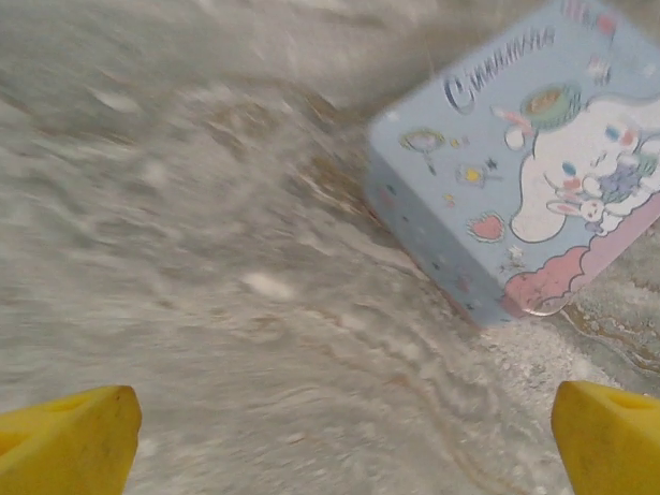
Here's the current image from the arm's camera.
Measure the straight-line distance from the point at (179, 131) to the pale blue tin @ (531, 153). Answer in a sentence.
The straight-line distance between the point at (179, 131) and the pale blue tin @ (531, 153) is 23 centimeters.
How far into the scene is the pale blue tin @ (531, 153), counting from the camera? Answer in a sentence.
Seen from the camera, the pale blue tin @ (531, 153) lies at a depth of 21 centimeters.
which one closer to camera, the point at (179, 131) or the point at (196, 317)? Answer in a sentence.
Checking the point at (179, 131) against the point at (196, 317), the one with less depth is the point at (196, 317).
